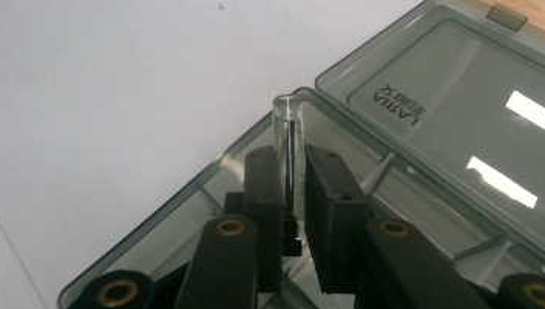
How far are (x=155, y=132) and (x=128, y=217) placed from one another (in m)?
0.051

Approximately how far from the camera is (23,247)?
16.3 centimetres

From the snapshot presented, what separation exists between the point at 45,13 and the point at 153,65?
0.106 meters

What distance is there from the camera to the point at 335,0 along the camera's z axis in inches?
9.18

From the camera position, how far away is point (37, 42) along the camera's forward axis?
0.228m

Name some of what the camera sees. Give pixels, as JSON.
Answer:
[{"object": "thin clear tube", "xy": [289, 139]}]

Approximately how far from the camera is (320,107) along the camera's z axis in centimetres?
16.7

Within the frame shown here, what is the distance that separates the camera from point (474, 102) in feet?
0.619

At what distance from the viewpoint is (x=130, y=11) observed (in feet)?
0.779

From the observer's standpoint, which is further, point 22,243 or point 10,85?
point 10,85

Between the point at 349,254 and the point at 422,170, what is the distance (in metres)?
0.113

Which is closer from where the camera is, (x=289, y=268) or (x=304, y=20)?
(x=289, y=268)

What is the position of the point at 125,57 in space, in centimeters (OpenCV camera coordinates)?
(-9.7, -6.4, 21.8)

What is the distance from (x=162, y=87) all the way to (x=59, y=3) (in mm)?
123

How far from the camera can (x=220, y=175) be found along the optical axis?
0.177 metres

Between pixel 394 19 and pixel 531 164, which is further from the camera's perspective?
pixel 394 19

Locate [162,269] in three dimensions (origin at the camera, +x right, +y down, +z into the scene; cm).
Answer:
(-5.1, 5.4, 15.5)

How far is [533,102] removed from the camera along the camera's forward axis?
0.188 m
